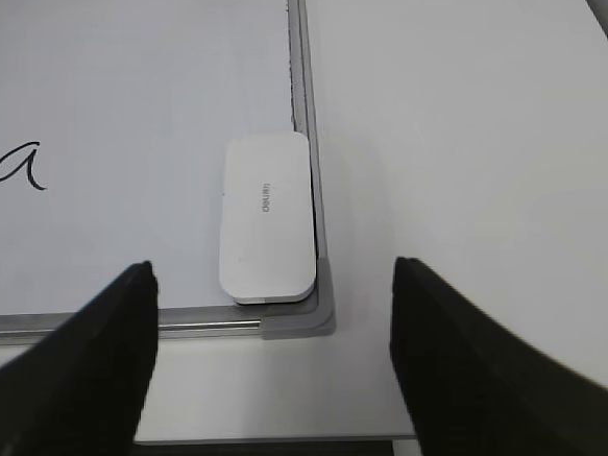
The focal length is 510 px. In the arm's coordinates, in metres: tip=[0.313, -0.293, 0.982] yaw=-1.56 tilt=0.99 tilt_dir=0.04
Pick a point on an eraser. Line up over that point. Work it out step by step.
Eraser: pixel (266, 219)
Spot straight below the gripper: (283, 425)
Error right in the picture: about -0.008 m
Error up in the picture: about 0.124 m
Picture right, in the arm's axes = (cos(yaw), sin(yaw)) = (cos(-1.56), sin(-1.56)) = (0.011, -1.000)
Picture up, in the arm's axes = (-sin(yaw), cos(yaw)) = (1.000, 0.011)
Move = error right * picture right + error up * picture up = -0.008 * (0.011, -1.000) + 0.124 * (1.000, 0.011) = (0.124, 0.009) m
New position = tip + move = (0.313, -0.293) + (0.124, 0.009) = (0.437, -0.284) m
Length of the move = sqrt(0.124^2 + 0.009^2) = 0.124 m
Already lined up (within 0.02 m)? 0.124 >= 0.02, so no
